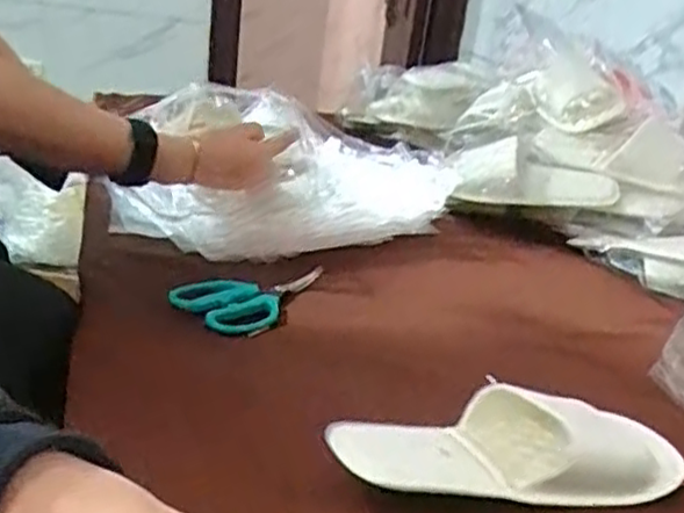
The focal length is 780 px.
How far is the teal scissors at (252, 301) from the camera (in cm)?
67.9
